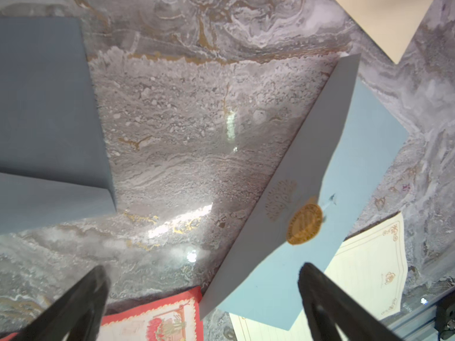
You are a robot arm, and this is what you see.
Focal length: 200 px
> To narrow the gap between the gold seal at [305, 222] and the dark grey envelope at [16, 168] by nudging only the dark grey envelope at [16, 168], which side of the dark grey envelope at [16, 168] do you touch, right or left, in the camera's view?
left
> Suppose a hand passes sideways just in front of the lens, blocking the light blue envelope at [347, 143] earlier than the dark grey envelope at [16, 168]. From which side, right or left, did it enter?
right
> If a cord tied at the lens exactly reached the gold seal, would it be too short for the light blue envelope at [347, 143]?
yes
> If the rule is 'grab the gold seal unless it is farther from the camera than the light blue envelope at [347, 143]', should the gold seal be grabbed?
yes
